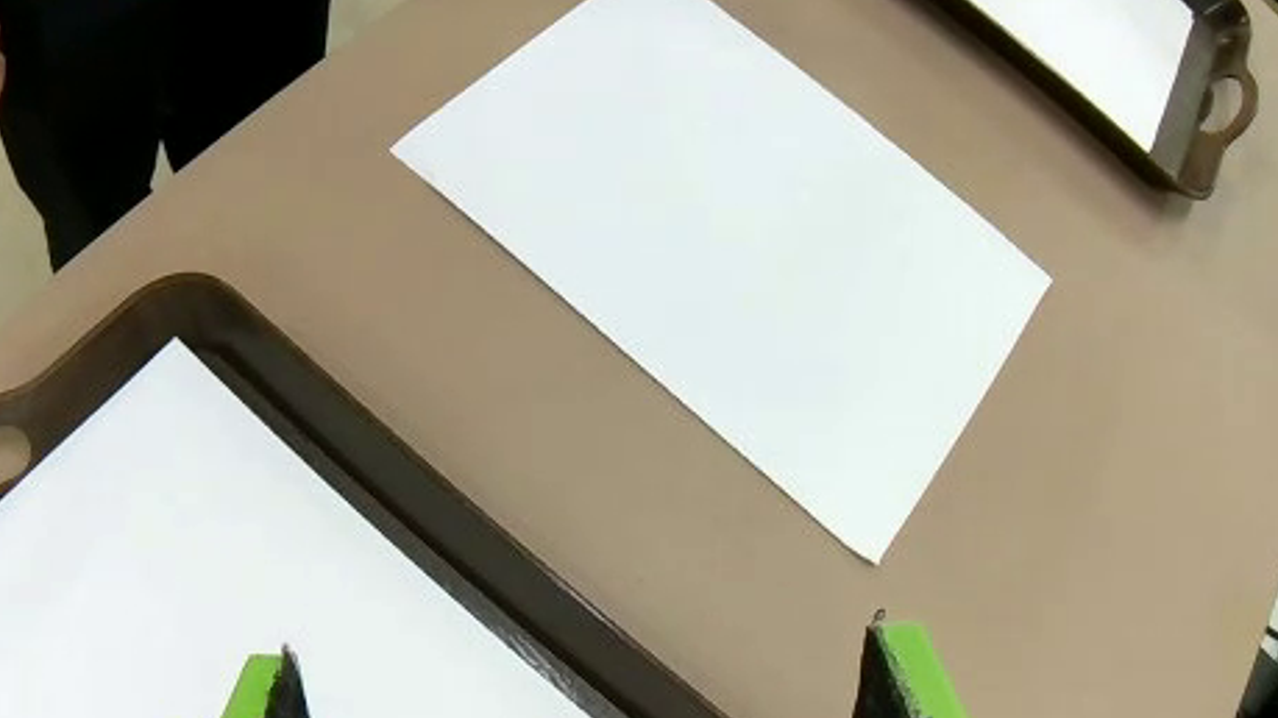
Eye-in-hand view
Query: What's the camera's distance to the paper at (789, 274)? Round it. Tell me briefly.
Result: Estimated at 0.48 metres.
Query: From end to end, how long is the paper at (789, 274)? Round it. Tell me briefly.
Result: Maybe 0.30 metres.
